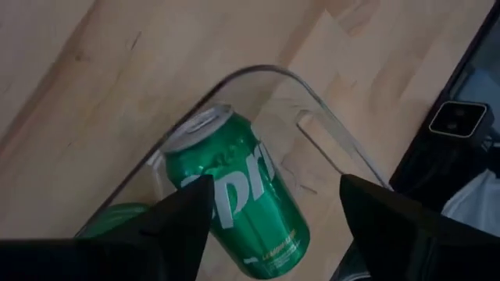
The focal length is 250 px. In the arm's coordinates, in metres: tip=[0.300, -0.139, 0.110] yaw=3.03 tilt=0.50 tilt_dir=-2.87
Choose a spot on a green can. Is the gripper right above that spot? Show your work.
Green can: at (233, 191)
Where the gripper would land: (239, 166)
Gap right in the image ≈ -0.004 m
Gap up in the image ≈ -0.013 m
Image right, in the arm's axes = (cos(yaw), sin(yaw)) = (cos(3.03), sin(3.03)) = (-0.994, 0.111)
Image up, in the arm's axes = (-sin(yaw), cos(yaw)) = (-0.111, -0.994)
Move = gap right × image right + gap up × image up = -0.004 × (-0.994, 0.111) + (-0.013) × (-0.111, -0.994) = (0.005, 0.012) m
Goal = tip + move = (0.300, -0.139) + (0.005, 0.012) = (0.305, -0.127) m
Distance to move = √(0.005² + 0.012²) = 0.013 m
Lined up (within 0.02 m)? 0.013 < 0.02, so yes
